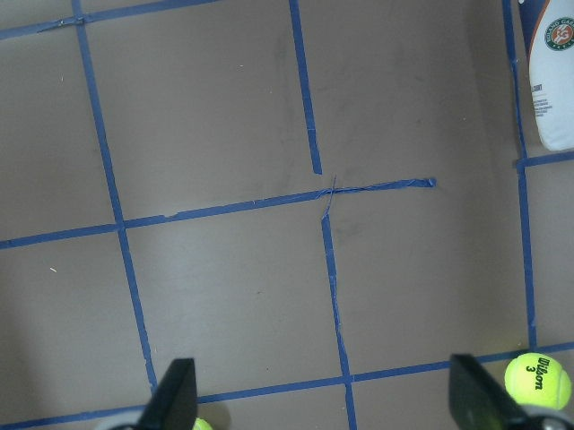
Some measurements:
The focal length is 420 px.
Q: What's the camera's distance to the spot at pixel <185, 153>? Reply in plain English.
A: Roughly 48.8 cm.
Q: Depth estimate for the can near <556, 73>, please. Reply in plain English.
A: Its depth is about 42.5 cm.
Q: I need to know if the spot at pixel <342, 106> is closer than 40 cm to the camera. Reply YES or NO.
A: NO.
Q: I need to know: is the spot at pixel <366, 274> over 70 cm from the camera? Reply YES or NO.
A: NO.
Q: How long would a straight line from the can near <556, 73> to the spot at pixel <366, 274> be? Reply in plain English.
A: 29.6 cm
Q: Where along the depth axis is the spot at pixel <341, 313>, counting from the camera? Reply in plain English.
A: About 51.7 cm from the camera.
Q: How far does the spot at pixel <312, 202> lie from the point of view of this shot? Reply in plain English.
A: Roughly 49.7 cm.
